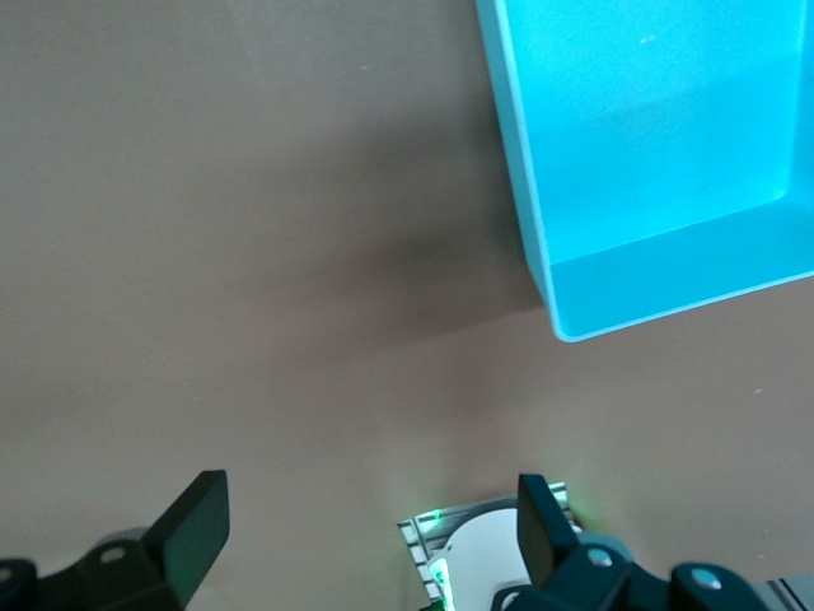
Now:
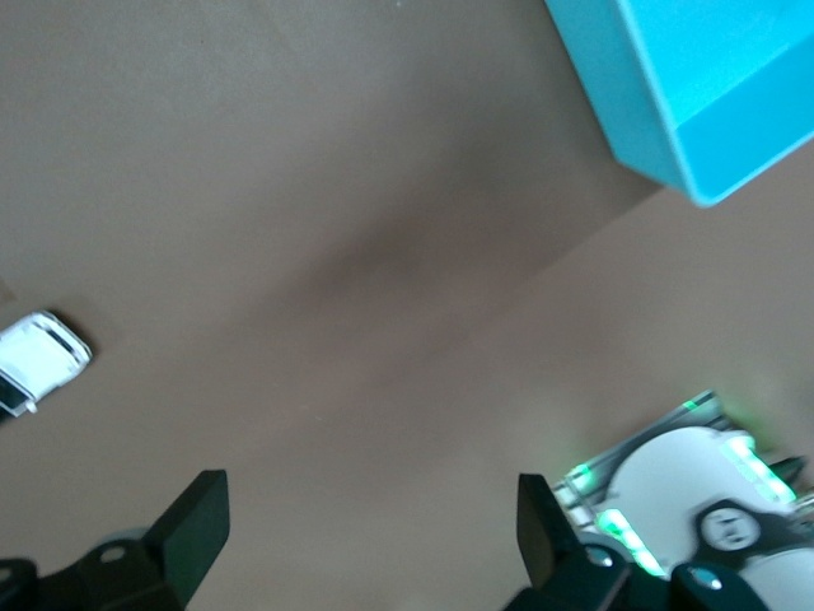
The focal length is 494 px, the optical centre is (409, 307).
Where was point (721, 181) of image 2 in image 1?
[585, 322]
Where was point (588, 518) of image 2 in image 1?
[423, 559]
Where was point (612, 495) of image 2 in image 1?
[447, 547]
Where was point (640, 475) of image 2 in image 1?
[476, 537]
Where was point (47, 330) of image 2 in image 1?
out of view
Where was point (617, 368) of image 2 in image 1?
[484, 439]
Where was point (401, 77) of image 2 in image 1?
[350, 132]
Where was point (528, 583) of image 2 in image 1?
[357, 597]
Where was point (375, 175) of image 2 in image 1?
[305, 208]
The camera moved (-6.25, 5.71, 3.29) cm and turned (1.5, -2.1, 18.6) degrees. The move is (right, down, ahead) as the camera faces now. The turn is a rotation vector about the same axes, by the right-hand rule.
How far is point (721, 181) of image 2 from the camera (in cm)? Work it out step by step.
Same point in image 1: (585, 322)
Lens distortion: small
Without the rotation = (585, 322) rotated by (-1.5, 2.1, -18.6) degrees = (603, 274)
Disparity in x = 603 − 721 = -118 px
Pixels from centre = 603 − 409 = 194 px
Depth = (focal length × move right − pixels from centre × move ahead) / disparity = (494 × (-6.25) − 194 × 3.29) / (-118) = (-3087.5 − 638.26) / (-118) = -3725.76 / (-118) = 31.6 cm
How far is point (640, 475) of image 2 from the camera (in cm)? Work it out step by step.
Same point in image 1: (476, 537)
Lens distortion: small
Without the rotation = (476, 537) rotated by (-1.5, 2.1, -18.6) degrees = (569, 518)
Disparity in x = 569 − 640 = -71 px
Pixels from centre = 569 − 409 = 160 px
Depth = (focal length × move right − pixels from centre × move ahead) / disparity = (494 × (-6.25) − 160 × 3.29) / (-71) = (-3087.5 − 526.4) / (-71) = -3613.9 / (-71) = 50.9 cm
